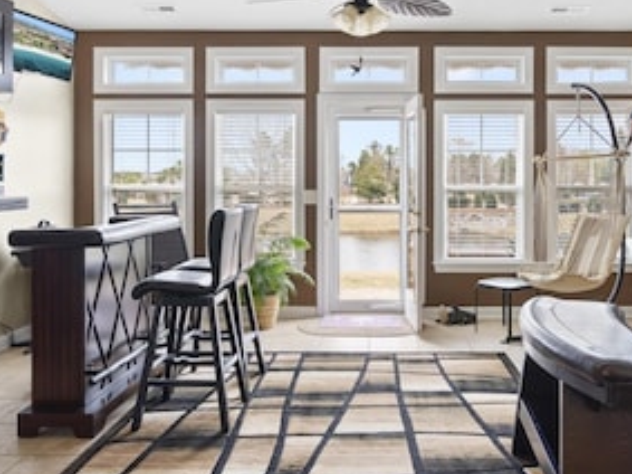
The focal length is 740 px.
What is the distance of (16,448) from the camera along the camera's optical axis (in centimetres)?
338

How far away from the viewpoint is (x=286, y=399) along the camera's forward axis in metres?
3.98

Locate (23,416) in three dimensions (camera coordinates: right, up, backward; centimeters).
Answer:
(-133, -81, -351)

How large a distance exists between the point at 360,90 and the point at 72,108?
2.47 meters

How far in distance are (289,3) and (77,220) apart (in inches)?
103

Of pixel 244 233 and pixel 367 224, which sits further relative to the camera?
pixel 367 224

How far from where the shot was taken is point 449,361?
187 inches

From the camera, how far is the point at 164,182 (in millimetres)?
6442

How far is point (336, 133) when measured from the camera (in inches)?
249

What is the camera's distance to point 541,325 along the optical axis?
7.93 ft

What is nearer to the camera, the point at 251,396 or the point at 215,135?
the point at 251,396

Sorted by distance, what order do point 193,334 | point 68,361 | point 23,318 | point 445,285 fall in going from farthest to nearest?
point 445,285
point 23,318
point 193,334
point 68,361

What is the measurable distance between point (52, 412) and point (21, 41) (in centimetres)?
296

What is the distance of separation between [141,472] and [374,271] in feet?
12.3

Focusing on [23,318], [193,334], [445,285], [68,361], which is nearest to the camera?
[68,361]

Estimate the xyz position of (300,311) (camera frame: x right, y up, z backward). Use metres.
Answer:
(-0.13, -0.62, -6.37)

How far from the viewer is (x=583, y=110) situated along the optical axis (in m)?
6.12

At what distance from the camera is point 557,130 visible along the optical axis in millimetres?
6176

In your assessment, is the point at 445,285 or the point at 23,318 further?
the point at 445,285

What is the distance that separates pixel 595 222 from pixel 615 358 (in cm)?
344

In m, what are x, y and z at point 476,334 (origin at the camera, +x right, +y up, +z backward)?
(1.22, -0.72, -5.64)

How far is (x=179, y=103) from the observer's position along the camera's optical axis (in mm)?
6365

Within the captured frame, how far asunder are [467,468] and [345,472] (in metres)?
0.49
